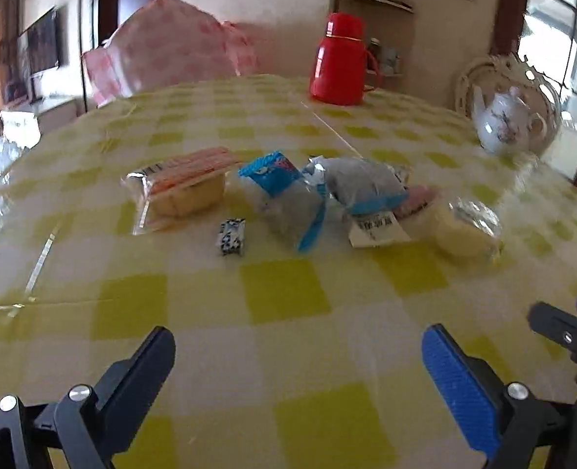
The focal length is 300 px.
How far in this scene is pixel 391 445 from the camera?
5.07 inches

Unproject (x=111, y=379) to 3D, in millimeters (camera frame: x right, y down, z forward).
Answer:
(-54, 43, 72)

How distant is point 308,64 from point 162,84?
64.1cm

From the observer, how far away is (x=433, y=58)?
1.198 metres

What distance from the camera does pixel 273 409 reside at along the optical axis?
14.6 cm

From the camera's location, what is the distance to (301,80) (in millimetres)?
928

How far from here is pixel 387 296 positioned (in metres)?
0.218

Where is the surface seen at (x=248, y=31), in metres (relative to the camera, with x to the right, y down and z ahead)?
(-0.203, -0.997, 1.232)

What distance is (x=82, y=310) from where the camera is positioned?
0.179m

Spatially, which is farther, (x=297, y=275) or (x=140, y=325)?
(x=297, y=275)

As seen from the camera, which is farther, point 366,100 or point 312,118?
point 366,100

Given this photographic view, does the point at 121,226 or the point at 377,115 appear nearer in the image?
the point at 121,226

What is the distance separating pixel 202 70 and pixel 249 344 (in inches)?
48.34

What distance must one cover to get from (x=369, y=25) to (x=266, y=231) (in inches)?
54.89

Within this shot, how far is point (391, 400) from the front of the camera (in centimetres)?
15.2

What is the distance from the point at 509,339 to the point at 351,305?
0.458 feet

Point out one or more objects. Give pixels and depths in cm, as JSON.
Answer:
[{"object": "blue-and-grey plastic packet", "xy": [286, 197], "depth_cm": 25.0}, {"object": "yellow-and-white checked counter", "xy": [281, 299], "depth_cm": 20.9}, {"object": "small black-and-white patterned sweet", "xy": [232, 237], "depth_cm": 23.9}, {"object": "white label", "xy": [378, 232], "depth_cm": 25.3}]

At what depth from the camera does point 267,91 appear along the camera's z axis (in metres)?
0.732
